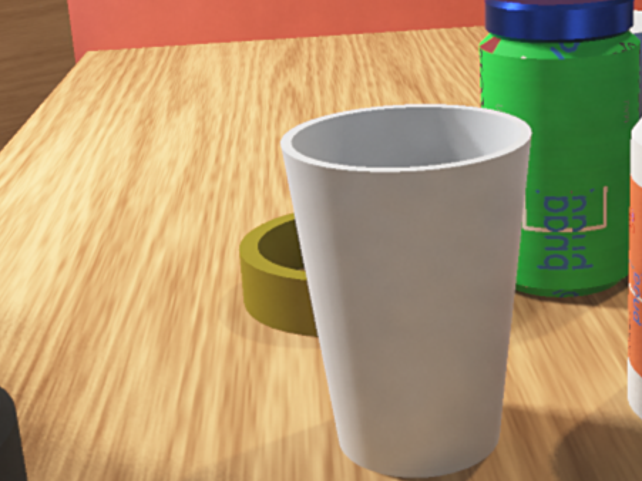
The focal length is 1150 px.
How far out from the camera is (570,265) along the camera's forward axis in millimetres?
460

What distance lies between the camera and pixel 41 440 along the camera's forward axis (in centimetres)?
39.2

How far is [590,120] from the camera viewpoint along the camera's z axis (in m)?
0.44

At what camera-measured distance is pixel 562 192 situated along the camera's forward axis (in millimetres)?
449

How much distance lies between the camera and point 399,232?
0.32 metres

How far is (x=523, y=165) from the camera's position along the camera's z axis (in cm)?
32.9

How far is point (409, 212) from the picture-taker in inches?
12.32

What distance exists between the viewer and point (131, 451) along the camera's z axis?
14.99 inches

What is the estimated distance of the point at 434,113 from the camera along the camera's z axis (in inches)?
14.68

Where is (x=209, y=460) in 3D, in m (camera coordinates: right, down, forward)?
(-0.035, 0.070, 0.372)
